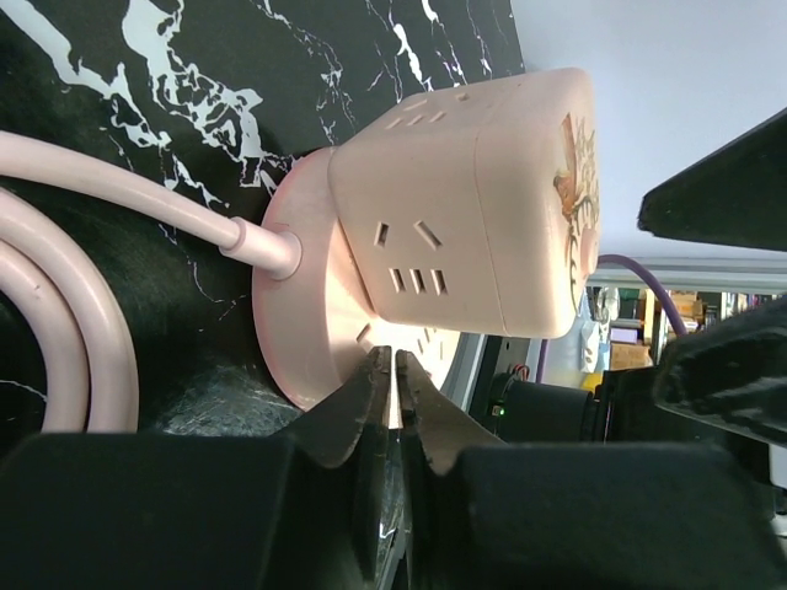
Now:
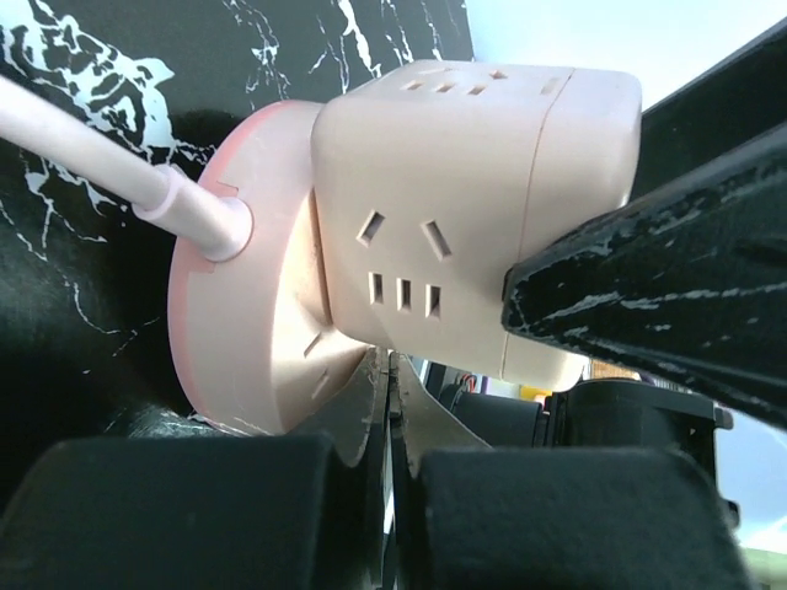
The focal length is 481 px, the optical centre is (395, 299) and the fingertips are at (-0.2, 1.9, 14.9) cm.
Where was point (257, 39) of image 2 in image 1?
[325, 66]
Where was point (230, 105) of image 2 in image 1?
[304, 121]
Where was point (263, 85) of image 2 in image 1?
[330, 103]
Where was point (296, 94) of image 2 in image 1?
[357, 109]
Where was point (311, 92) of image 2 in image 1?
[370, 106]
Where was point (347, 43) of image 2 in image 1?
[400, 62]
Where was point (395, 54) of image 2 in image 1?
[444, 67]
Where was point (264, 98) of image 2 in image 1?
[331, 114]
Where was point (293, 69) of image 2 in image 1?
[354, 88]
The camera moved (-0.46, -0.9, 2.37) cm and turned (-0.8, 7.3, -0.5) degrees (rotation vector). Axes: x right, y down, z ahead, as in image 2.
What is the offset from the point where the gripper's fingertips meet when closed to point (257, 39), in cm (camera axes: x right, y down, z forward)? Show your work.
In image 1: (325, 66)
Lens distortion: small
Without the rotation = (325, 66) rotated by (0.8, -7.3, 0.5) degrees = (262, 50)
Shift in y = 50 - 39 = 11 px
Pixels from centre = 50 - 299 = -249 px
Depth = (focal length * move down - pixels from centre * move ahead) / shift = (481 * (-0.9) - (-249) * 2.37) / 11 = (-432.9 - (-590.13)) / 11 = 157.23 / 11 = 14.3 cm
Right of the camera = (x - centre x) * depth / focal length = (257 - 395) * 14.3 / 481 = -4.1 cm
Down from the camera = (y - centre y) * depth / focal length = (39 - 299) * 14.3 / 481 = -7.7 cm
Offset = (right, down, depth) - fingertips = (-4.1, -7.7, 14.3) - (-0.2, 1.9, 14.9) = (-3.9, -9.6, -0.6) cm
If I closed now, would that point be between the fingertips? no
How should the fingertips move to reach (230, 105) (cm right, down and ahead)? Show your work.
In image 1: (304, 121)
Lens distortion: small, but the parallax is too slight for a reliable depth
Estimated depth ~ 13.1 cm
Right of the camera = (x - centre x) * depth / focal length = (230 - 395) * 13.1 / 481 = -4.5 cm
Down from the camera = (y - centre y) * depth / focal length = (105 - 299) * 13.1 / 481 = -5.3 cm
Offset = (right, down, depth) - fingertips = (-4.5, -5.3, 13.1) - (-0.2, 1.9, 14.9) = (-4.3, -7.2, -1.8) cm
If I closed now, would that point be between the fingertips? no
